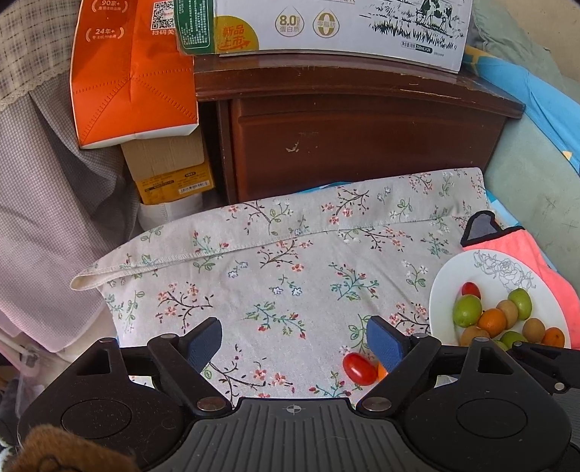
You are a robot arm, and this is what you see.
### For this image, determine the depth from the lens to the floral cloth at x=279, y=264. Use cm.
around 28.4 cm

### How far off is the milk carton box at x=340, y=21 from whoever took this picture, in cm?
around 24.2 cm

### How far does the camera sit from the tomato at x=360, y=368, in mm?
around 193 mm

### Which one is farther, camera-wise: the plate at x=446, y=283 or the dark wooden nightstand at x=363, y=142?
the dark wooden nightstand

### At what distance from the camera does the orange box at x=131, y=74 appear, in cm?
around 26.7 cm

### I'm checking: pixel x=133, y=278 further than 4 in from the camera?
yes

